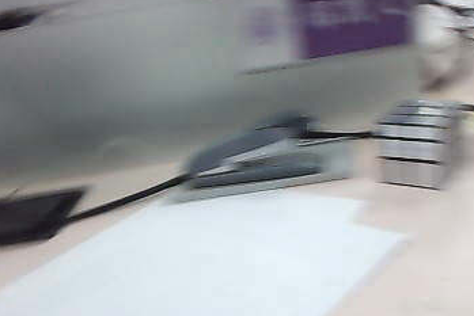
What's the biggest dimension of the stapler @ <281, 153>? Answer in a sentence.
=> The maximum extent of the stapler @ <281, 153> is roughly 16.4 centimetres.
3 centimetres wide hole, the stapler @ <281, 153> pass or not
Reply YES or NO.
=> NO
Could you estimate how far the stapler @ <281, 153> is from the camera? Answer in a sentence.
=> The camera sees the stapler @ <281, 153> at a depth of 58.5 centimetres.
